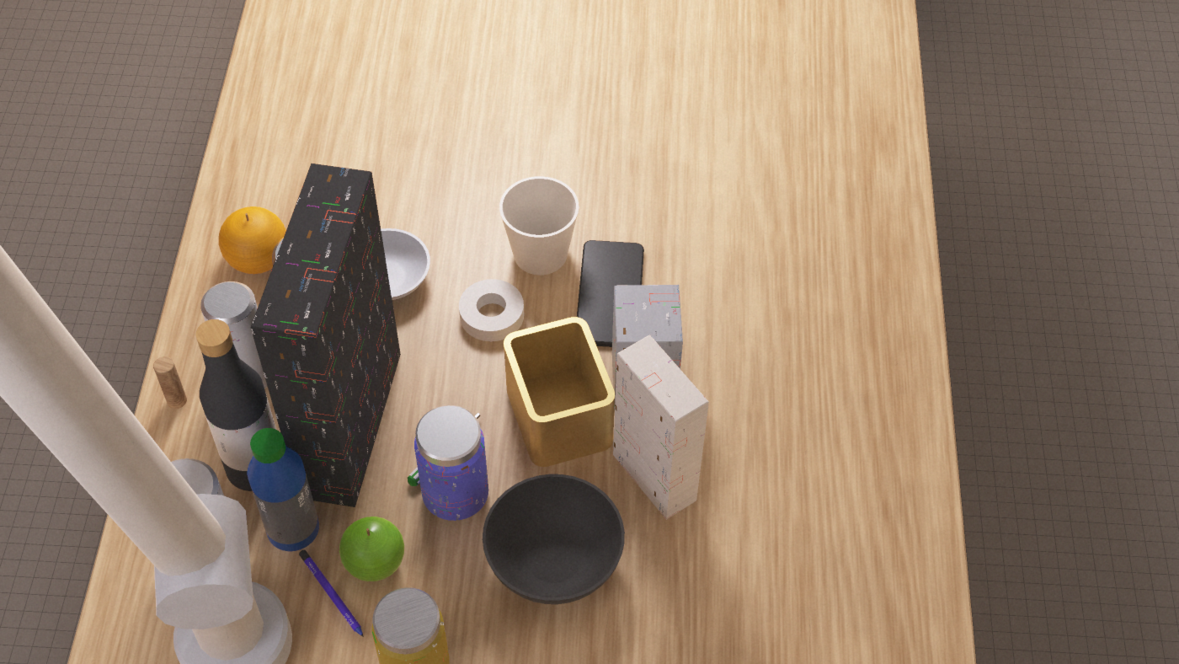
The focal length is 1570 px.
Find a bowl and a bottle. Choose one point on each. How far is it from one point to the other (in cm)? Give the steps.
Bowl: pixel (553, 538), depth ≈ 154.4 cm
Bottle: pixel (231, 400), depth ≈ 145.5 cm
Difference in the image plane ≈ 32.8 cm
Depth difference = 154.4 − 145.5 = 8.9 cm
Straight-line distance = √(difference in the image plane² + depth difference²) = √(32.8² + 8.9²) = 34.0 cm
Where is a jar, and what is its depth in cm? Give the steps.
Location: (409, 629)
Edges: (372, 625), (444, 625)
Span in pixels = 444 − 372 = 72 px
Real span ≈ 6.3 cm
Depth = focal length × real span / span in pixels = 1570 × 6.3 / 72 = 137.4 cm
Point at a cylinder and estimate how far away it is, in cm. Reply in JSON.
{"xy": [170, 382], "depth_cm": 159.5}
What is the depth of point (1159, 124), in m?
2.757
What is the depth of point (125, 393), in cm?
241.3
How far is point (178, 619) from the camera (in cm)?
132.6
